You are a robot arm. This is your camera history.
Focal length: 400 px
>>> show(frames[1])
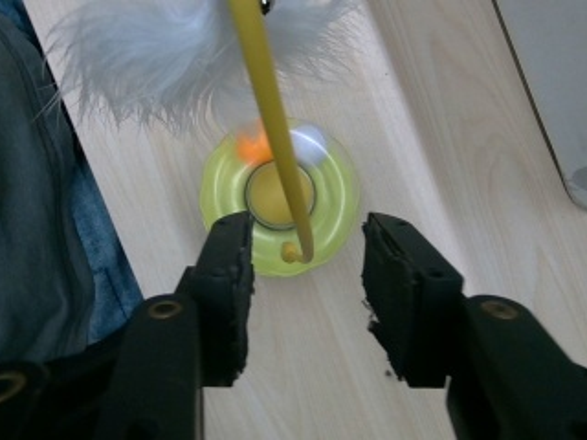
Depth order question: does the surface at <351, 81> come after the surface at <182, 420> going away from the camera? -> Yes.
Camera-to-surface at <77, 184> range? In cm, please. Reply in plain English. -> It's about 28.2 cm away.
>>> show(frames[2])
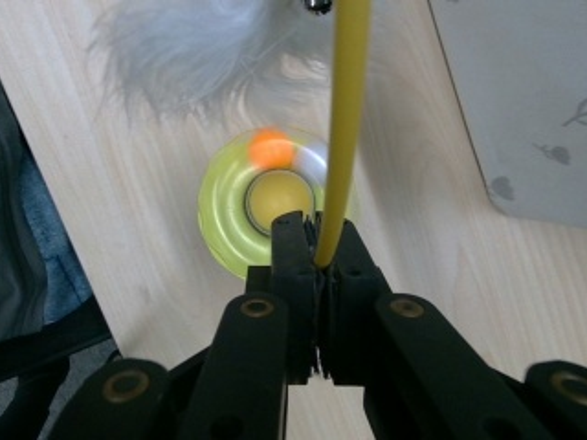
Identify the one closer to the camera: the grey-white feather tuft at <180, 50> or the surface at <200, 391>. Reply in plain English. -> The surface at <200, 391> is nearer the lens.
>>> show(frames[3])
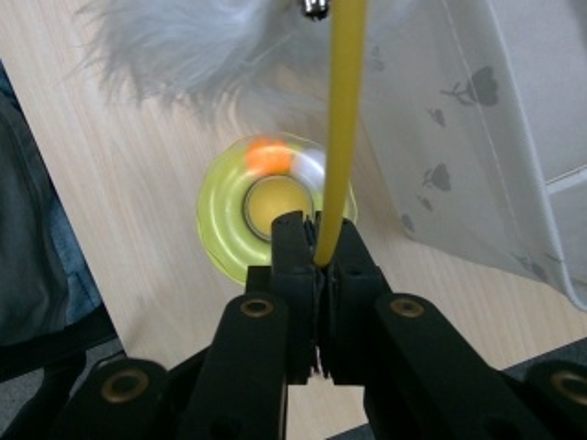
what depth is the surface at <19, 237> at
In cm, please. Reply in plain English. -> It's 35.4 cm away.
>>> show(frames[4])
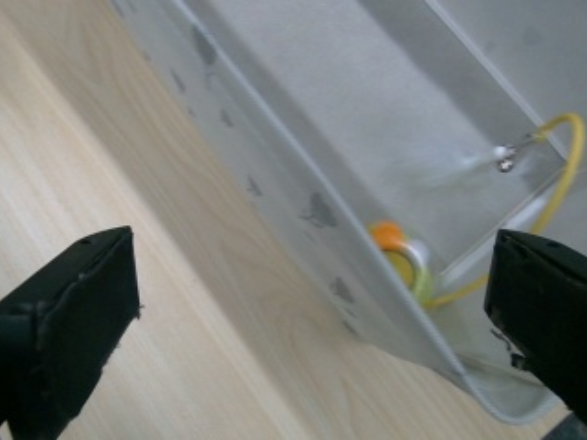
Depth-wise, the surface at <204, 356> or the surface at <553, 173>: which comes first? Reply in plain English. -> The surface at <204, 356> is closer.
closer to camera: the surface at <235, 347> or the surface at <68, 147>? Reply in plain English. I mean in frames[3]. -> Should be the surface at <235, 347>.
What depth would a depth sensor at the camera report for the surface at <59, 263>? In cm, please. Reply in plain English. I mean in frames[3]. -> Approximately 38.8 cm.
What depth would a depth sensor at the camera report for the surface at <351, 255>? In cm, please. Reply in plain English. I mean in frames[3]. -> It's roughly 9.1 cm from the lens.
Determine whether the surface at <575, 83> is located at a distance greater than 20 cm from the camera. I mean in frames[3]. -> Yes.
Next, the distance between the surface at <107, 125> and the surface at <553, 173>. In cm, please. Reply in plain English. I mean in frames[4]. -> The distance is about 42.8 cm.
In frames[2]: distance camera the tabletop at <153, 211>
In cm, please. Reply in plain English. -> The depth is 26.8 cm.
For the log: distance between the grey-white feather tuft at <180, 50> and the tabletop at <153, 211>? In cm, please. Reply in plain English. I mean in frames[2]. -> It comes to 10.8 cm.
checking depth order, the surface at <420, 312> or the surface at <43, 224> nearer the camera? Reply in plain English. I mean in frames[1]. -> I'd say the surface at <420, 312>.
